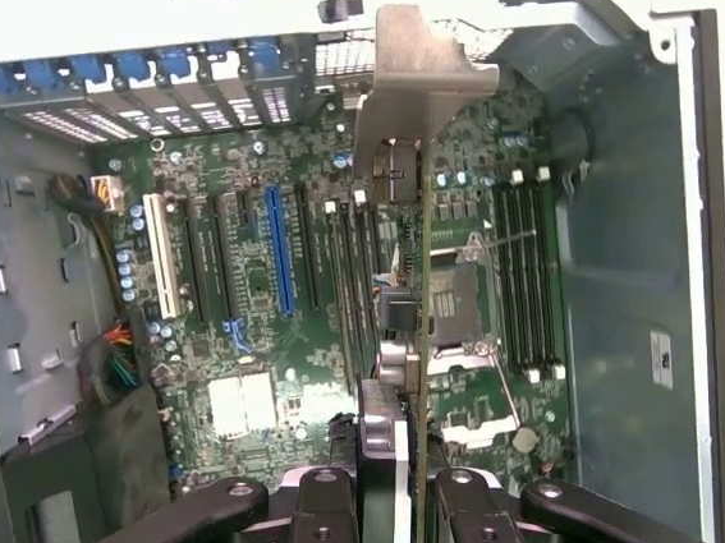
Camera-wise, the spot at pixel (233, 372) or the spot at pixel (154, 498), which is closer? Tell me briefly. The spot at pixel (154, 498) is nearer.
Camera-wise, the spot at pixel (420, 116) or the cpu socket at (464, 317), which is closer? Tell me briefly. The spot at pixel (420, 116) is nearer.
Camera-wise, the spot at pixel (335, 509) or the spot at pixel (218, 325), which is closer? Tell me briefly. The spot at pixel (335, 509) is nearer.
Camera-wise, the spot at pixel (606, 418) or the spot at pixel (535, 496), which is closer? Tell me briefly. The spot at pixel (535, 496) is nearer.
